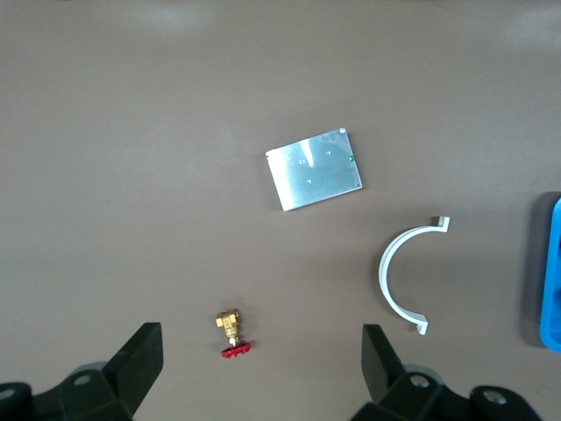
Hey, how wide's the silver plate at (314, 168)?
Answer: 12.9cm wide.
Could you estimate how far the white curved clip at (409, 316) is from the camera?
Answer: The camera is 56.0cm from the white curved clip at (409, 316).
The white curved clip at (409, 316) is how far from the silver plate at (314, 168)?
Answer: It's about 29.0cm.
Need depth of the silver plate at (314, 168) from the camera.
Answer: Depth: 53.4cm.
